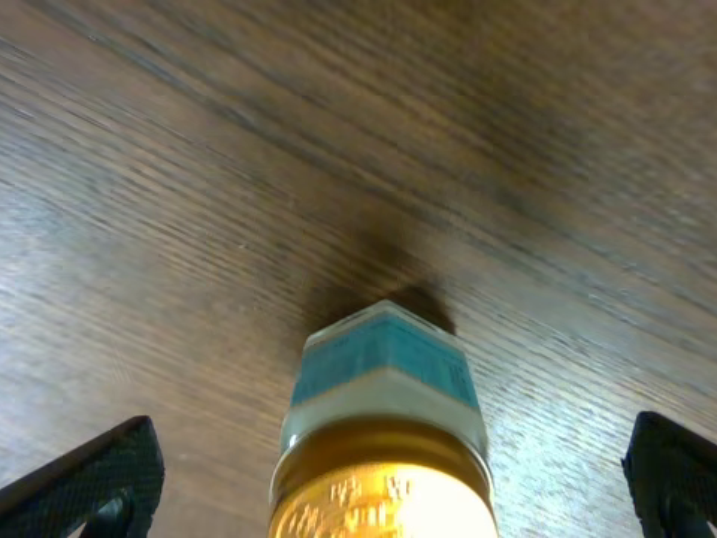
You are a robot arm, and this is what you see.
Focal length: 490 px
Operator: how far to the blue label at <386, 342> from the fingertips
[cm]
Robot: 2 cm
